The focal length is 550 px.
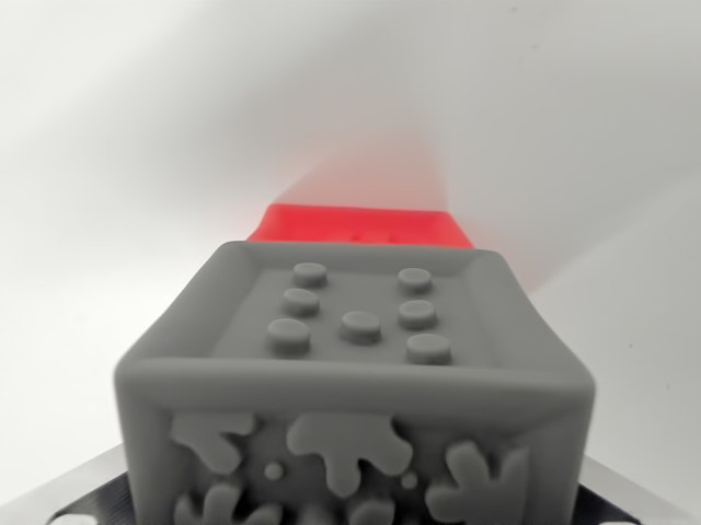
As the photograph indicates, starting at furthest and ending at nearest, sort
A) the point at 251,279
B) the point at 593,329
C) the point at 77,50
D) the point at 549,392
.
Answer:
the point at 593,329, the point at 77,50, the point at 251,279, the point at 549,392

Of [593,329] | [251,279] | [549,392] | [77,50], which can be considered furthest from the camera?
[593,329]

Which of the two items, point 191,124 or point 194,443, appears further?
point 191,124

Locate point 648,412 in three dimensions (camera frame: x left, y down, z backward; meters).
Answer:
(-0.096, 0.049, -0.185)

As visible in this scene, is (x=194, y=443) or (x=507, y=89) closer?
(x=194, y=443)

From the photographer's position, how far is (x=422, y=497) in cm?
7.5

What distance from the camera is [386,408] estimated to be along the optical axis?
6.9 centimetres

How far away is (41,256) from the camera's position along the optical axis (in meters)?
0.171

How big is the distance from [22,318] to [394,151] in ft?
0.421

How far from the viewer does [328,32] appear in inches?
5.94

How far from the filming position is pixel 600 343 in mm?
178

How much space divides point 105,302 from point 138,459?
0.115 metres

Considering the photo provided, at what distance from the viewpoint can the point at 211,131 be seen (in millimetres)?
159

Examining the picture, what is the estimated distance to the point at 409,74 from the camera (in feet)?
0.505

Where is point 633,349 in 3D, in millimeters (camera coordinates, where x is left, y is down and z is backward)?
(-87, 27, -178)

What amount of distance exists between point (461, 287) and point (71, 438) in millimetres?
159

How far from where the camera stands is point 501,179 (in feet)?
0.533

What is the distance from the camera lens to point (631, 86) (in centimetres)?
15.4

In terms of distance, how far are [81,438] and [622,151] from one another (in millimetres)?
196

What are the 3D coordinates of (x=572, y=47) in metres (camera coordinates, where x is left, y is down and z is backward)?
(-0.057, -0.059, -0.151)

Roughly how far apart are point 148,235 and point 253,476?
114mm

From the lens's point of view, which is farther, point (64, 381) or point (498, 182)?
point (64, 381)

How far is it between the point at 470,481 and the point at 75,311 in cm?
14.8
